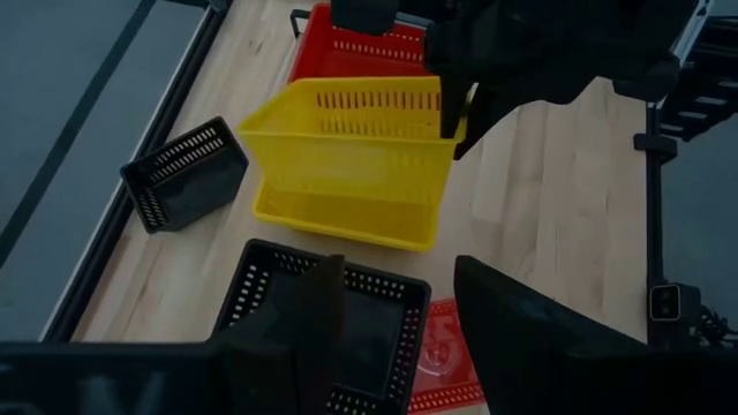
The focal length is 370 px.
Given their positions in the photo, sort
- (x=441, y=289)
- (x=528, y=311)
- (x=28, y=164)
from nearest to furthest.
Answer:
(x=528, y=311), (x=441, y=289), (x=28, y=164)

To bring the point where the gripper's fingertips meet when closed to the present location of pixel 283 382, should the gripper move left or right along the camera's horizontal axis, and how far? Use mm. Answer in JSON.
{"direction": "left", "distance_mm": 22}

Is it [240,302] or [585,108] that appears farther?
[585,108]

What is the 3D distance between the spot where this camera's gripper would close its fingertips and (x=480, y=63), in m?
0.135

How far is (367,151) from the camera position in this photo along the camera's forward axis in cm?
26.2

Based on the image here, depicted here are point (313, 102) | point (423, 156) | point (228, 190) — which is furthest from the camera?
point (228, 190)

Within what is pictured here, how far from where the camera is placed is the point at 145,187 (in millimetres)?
532

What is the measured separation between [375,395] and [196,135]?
0.423 metres

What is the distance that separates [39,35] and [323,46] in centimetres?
210.1

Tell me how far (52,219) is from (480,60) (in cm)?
176.2

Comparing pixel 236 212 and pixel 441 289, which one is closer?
pixel 236 212

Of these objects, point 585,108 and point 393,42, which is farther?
point 585,108

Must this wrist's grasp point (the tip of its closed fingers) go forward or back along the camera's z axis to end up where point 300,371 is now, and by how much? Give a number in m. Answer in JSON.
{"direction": "back", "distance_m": 0.051}

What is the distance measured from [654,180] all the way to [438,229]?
332 millimetres

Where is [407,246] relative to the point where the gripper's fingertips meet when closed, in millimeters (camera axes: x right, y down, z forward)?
(19, 9, 189)

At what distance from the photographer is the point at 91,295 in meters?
0.495

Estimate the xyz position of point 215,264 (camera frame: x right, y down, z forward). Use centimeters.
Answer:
(-15.2, 5.2, 36.1)

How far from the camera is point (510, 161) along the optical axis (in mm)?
558

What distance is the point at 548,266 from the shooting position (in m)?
0.504

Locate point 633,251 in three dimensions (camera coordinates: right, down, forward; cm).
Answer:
(36.1, 5.6, 51.0)

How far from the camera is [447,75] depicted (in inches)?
8.31

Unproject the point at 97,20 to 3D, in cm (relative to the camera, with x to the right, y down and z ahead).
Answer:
(-131.4, -91.6, 177.0)

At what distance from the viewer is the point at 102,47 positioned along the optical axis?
170.5cm

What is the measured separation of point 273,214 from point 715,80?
30.39 inches

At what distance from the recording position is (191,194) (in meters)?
0.546

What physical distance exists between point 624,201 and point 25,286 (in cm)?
180.3

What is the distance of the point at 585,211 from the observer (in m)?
0.530
